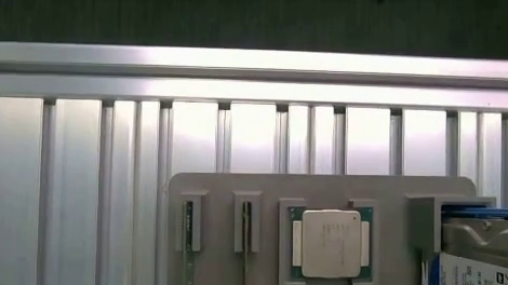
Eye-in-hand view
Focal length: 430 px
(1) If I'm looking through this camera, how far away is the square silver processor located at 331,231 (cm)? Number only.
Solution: 27.1
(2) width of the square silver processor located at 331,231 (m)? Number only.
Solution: 0.037
